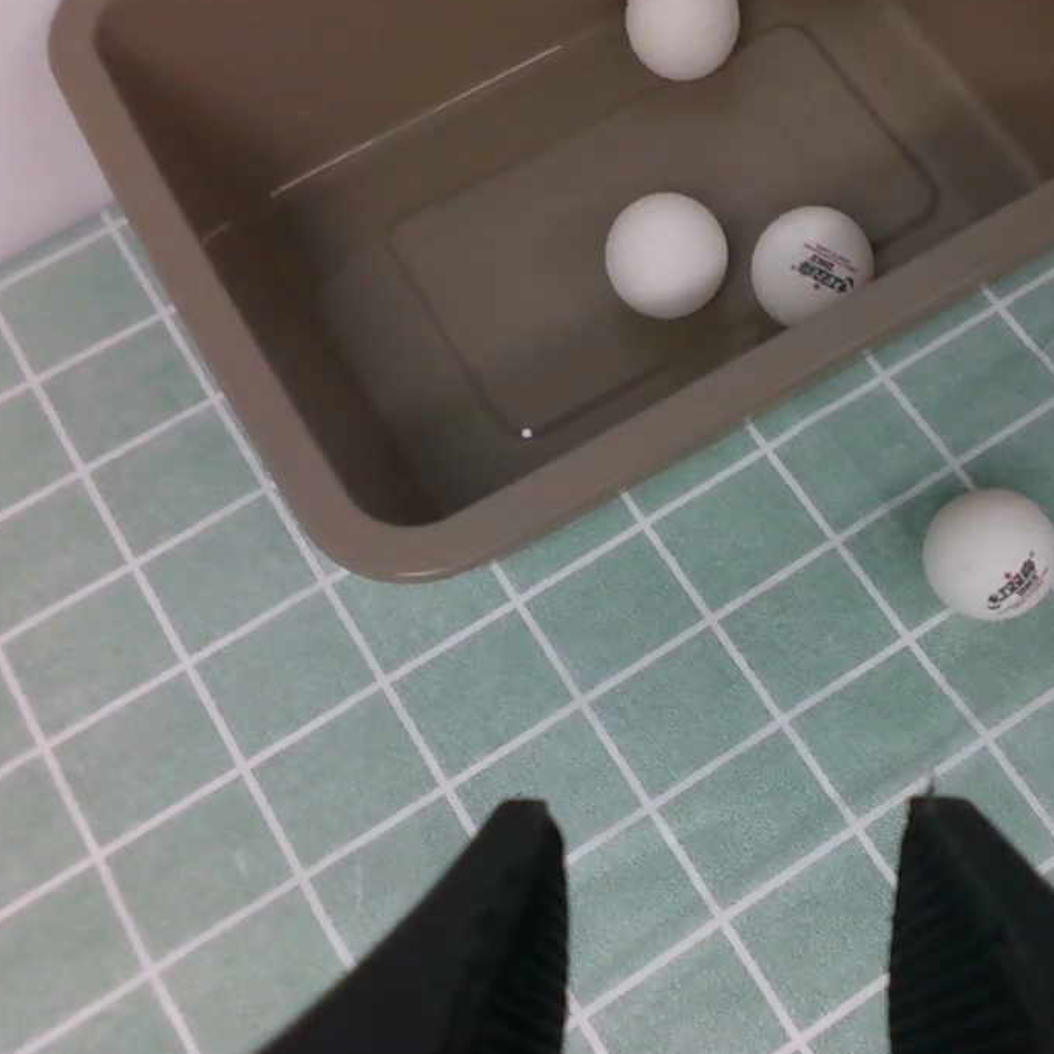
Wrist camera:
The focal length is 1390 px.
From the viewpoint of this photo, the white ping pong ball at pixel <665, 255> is 18 in away.
